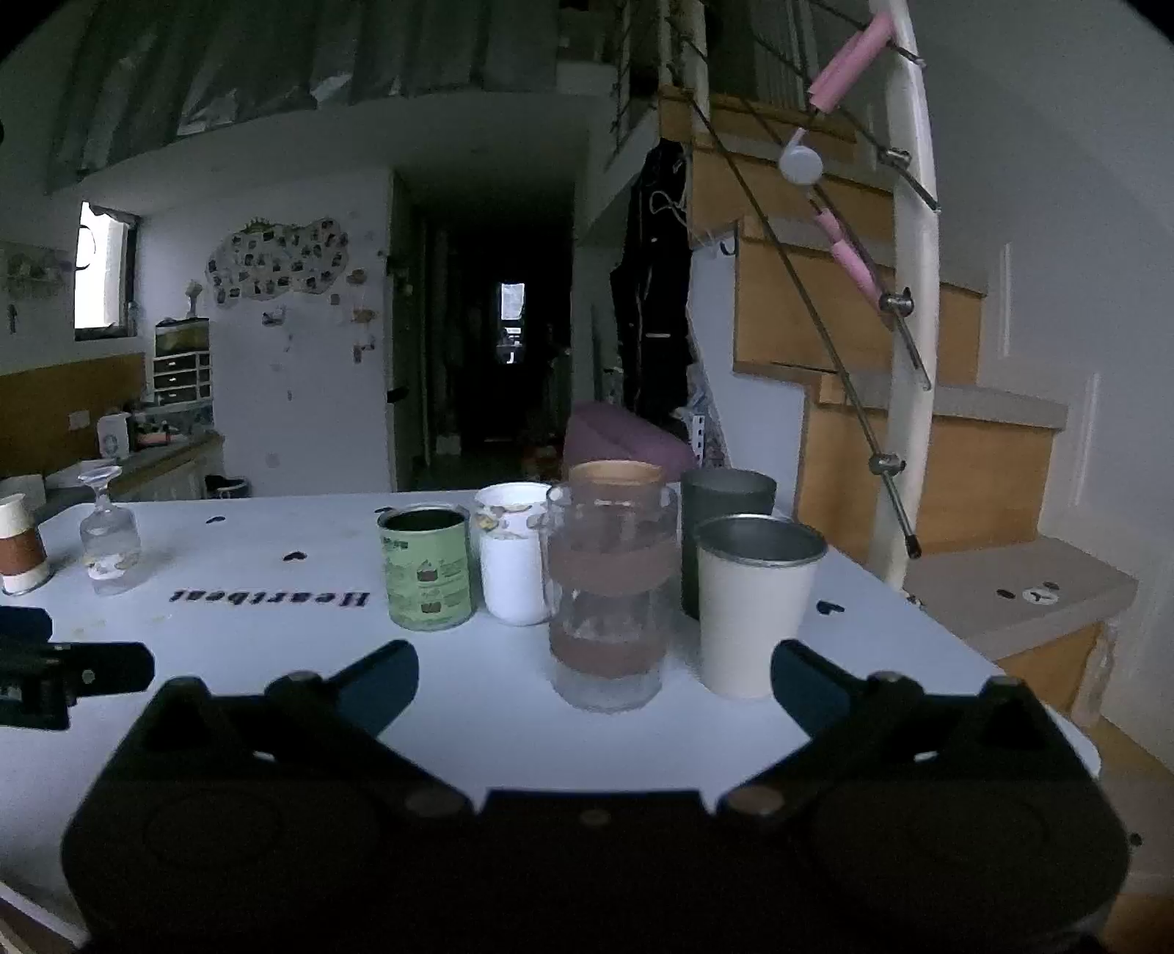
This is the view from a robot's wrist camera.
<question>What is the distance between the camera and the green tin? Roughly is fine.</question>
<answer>I'd estimate 38 cm.</answer>
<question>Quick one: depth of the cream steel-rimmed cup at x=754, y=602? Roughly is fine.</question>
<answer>About 29 cm from the camera.</answer>
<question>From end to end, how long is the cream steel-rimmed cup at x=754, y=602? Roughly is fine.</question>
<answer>Somewhere around 11 cm.</answer>
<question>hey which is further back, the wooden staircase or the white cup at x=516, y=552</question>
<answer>It would be the wooden staircase.</answer>
